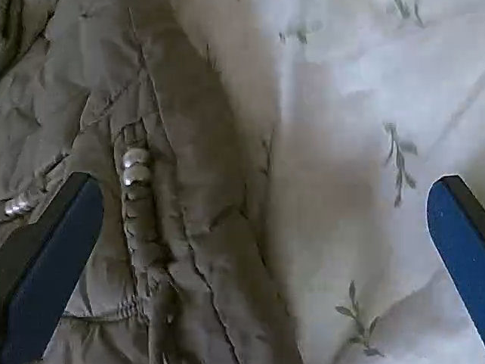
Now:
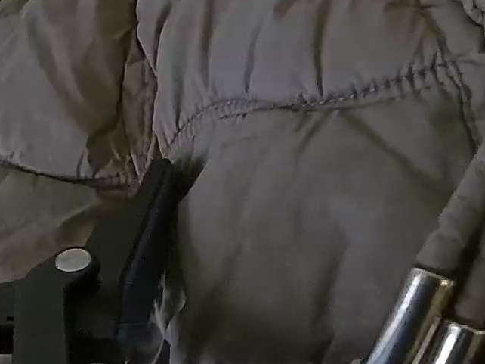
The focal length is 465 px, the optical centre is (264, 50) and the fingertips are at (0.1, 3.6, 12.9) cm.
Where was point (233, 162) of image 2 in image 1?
[62, 347]
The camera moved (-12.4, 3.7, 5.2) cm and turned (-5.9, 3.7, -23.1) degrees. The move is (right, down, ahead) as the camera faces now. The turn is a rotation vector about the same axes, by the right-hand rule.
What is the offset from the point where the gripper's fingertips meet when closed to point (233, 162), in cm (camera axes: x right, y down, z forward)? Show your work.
Same point in image 1: (62, 347)
Lens distortion: too large to triangulate
Depth by eye ≈ 10.1 cm
Right of the camera = (x - centre x) · depth / focal length = (233 - 264) · 10.1 / 465 = -0.7 cm
Down from the camera = (y - centre y) · depth / focal length = (162 - 50) · 10.1 / 465 = 2.4 cm
Offset = (right, down, depth) - fingertips = (-0.7, 2.4, 10.1) - (0.1, 3.6, 12.9) = (-0.8, -1.2, -2.8) cm
Between the fingers? no
